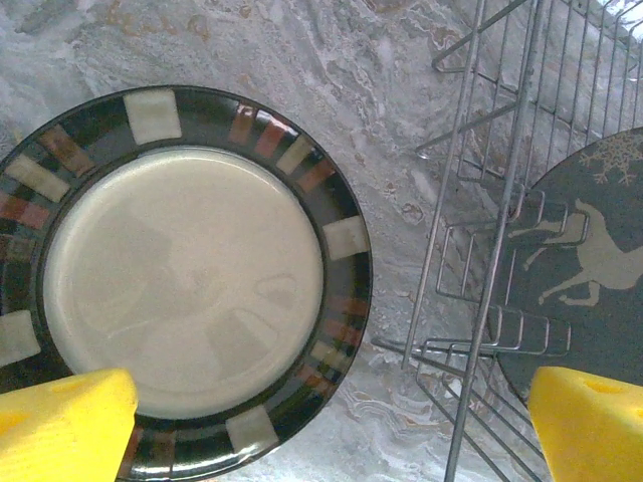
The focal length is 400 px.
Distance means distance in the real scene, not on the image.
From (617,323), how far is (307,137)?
9.31 inches

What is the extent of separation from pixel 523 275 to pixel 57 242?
0.337 meters

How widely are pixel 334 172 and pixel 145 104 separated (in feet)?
0.387

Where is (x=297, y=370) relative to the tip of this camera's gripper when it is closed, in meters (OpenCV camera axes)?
(-0.020, 0.050, 0.168)

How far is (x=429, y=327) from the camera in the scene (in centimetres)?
33.0

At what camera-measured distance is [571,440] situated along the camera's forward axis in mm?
78

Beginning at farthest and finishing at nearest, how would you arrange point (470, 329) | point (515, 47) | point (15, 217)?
1. point (515, 47)
2. point (470, 329)
3. point (15, 217)

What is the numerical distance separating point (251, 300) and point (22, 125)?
159 millimetres

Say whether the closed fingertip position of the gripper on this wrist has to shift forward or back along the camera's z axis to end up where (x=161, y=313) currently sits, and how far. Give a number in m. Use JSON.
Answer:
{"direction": "forward", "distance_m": 0.138}

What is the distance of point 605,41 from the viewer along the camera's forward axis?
1.443 ft

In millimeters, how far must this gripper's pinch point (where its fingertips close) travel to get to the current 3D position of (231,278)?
168

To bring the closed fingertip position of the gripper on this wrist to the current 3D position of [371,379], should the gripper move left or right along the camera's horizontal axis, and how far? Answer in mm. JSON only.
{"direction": "right", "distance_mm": 33}

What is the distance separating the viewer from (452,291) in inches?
13.44

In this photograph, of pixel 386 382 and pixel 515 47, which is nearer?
pixel 386 382

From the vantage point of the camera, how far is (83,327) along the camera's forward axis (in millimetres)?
212

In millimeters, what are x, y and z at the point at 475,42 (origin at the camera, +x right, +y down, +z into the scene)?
(133, -177, 347)

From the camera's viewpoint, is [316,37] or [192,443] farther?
[316,37]

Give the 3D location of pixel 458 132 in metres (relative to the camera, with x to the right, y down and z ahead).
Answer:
(0.112, -0.093, 0.332)

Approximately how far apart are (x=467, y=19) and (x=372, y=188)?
0.610 feet

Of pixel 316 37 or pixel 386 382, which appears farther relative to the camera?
pixel 386 382

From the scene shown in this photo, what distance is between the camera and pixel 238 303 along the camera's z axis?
0.822 feet

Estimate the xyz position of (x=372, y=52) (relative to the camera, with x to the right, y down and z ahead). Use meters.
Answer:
(0.036, -0.146, 0.304)

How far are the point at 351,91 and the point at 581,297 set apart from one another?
0.743 feet

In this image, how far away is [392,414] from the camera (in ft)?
1.032

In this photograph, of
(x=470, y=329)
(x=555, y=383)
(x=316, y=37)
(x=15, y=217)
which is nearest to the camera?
(x=555, y=383)

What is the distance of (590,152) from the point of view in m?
0.293

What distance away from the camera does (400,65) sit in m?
0.316
